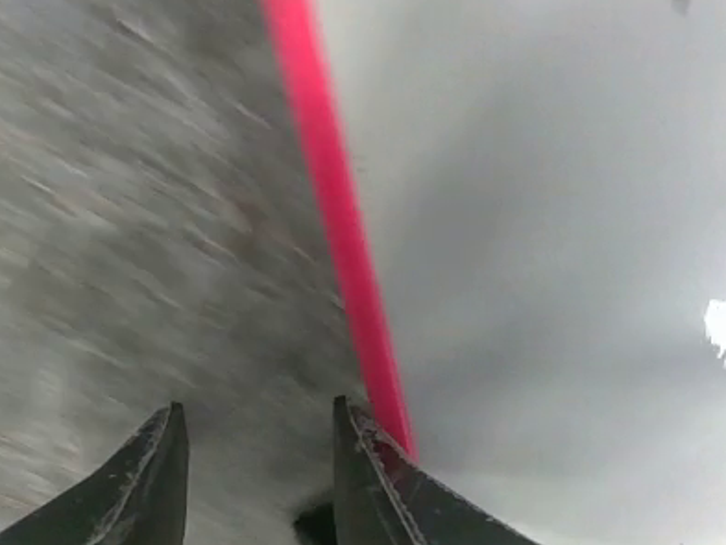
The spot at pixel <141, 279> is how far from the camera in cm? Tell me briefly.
Somewhere near 13.4 cm.

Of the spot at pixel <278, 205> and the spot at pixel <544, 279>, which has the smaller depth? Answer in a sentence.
The spot at pixel <278, 205> is nearer.

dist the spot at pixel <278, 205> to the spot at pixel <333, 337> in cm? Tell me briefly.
Estimated: 3.0 cm.

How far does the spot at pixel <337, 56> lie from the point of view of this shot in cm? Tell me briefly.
Somewhere near 13.9 cm.

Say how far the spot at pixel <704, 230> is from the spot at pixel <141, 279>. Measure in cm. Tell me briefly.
roughly 10.5 cm

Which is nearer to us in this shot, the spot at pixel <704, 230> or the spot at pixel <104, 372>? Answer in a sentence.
The spot at pixel <104, 372> is in front.

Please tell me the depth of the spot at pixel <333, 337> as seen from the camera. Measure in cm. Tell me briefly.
Depth: 15.4 cm.

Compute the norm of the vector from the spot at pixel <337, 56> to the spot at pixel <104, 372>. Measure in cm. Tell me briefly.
About 6.8 cm apart.

